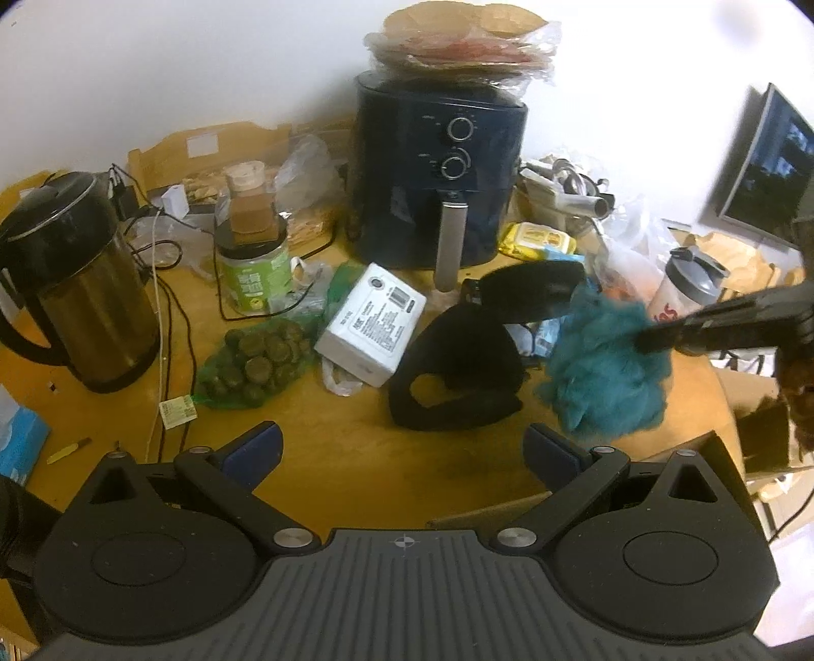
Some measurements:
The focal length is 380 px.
Counting sideways only, which of the shaker bottle near [693, 276] or the green jar near [255, 271] sits farther from the left side of the frame?
=> the shaker bottle
Picture this frame reflected across its vertical center line. On which side of the green jar near [255, 271], right or left, does the shaker bottle near [693, 276] land?
=> left
